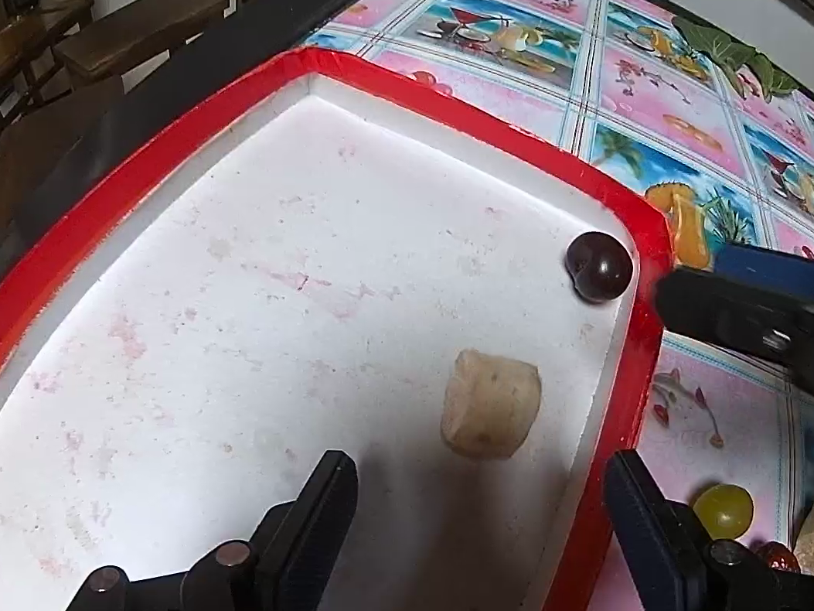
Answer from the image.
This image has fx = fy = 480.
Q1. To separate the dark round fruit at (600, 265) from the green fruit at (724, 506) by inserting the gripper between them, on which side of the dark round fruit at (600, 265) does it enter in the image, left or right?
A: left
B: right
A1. B

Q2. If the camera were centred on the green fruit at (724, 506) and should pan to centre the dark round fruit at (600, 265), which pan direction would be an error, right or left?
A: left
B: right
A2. B

